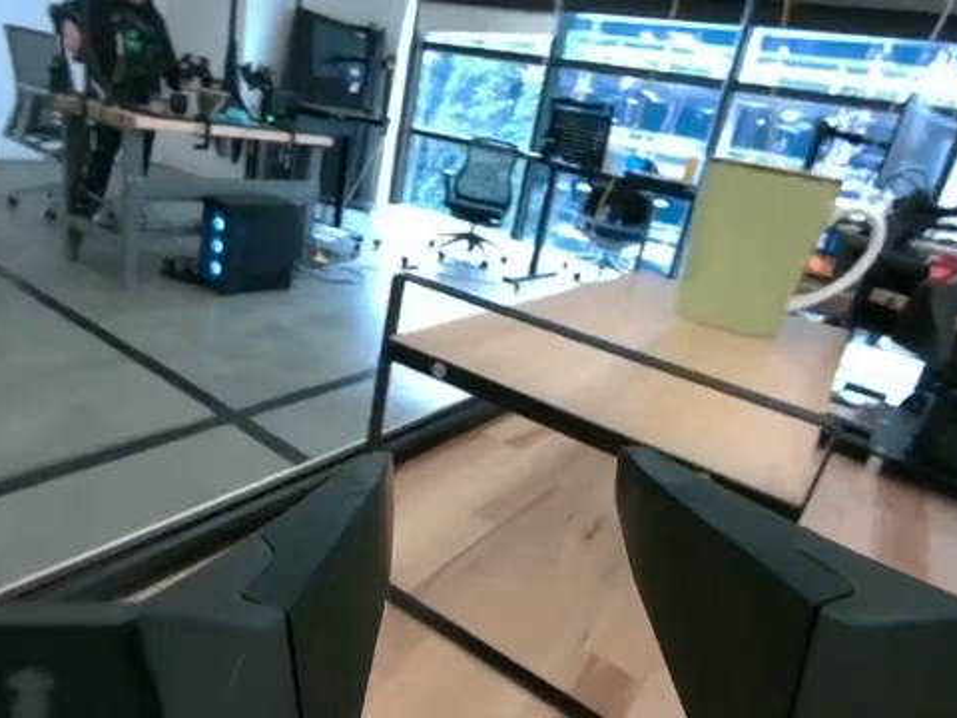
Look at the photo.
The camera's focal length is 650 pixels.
Is the green mug at (766, 210) to the gripper's left or to its right?
Right.

How far does the green mug at (766, 210) lie from the point of view of this shot? No need to be exact.
Approximately 444 mm.

